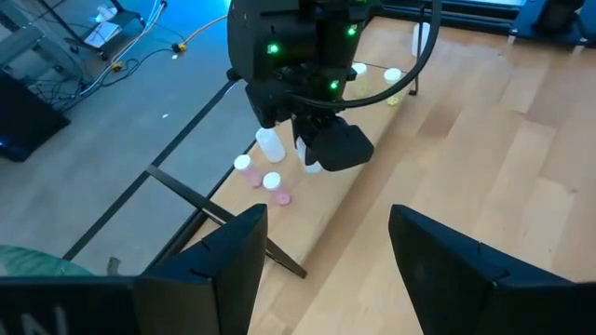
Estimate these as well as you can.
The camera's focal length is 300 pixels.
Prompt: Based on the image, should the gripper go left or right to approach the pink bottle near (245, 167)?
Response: Left

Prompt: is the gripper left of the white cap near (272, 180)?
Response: No

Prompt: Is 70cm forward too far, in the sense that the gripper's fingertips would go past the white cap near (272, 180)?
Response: Yes

